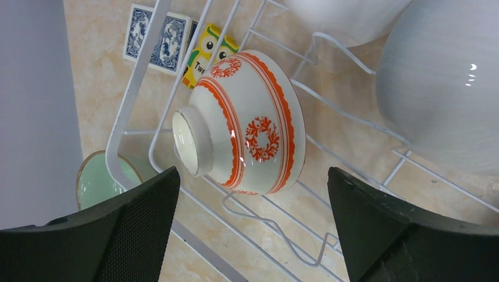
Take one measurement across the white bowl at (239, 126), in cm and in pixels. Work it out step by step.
True span ≈ 9.4 cm
Edges: (215, 64), (262, 193)
Apparent span = √((262 - 215)² + (193 - 64)²) = 137 px
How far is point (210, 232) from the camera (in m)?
0.31
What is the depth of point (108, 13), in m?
0.34
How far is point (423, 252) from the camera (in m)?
0.07
